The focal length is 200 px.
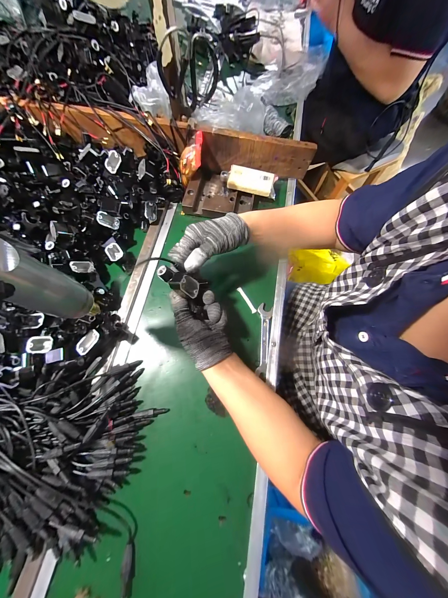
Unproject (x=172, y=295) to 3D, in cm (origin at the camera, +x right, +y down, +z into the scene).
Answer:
(-7.5, -0.5, 29.6)

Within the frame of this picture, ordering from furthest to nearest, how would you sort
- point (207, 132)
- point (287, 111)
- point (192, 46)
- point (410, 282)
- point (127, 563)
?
point (287, 111) > point (207, 132) > point (192, 46) > point (127, 563) > point (410, 282)

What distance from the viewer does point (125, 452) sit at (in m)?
0.291

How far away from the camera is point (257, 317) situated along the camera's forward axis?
379 mm

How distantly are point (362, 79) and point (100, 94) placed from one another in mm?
649

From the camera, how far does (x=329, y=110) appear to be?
0.652 m

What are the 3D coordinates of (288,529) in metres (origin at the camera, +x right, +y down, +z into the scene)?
(0.198, 0.712, 0.624)

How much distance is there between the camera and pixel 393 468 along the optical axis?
14.7cm

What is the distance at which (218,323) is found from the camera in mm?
298

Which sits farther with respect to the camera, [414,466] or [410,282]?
[410,282]

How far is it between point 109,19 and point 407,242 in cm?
74.0

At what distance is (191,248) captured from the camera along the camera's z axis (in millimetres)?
299

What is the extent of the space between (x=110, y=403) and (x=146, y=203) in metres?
0.378

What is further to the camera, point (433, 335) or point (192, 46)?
point (192, 46)

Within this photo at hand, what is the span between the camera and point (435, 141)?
148.0cm

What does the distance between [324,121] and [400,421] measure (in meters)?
0.848

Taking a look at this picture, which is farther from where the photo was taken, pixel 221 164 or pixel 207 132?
pixel 221 164

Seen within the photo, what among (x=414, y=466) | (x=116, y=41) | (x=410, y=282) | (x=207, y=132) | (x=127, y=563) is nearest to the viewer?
(x=414, y=466)

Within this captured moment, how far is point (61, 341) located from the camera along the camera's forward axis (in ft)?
1.082

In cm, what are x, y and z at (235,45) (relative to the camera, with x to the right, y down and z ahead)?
(3.5, -79.6, 63.2)

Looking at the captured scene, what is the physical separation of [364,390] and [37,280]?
0.308 metres

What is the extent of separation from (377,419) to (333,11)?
0.896m

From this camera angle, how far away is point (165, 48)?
316mm
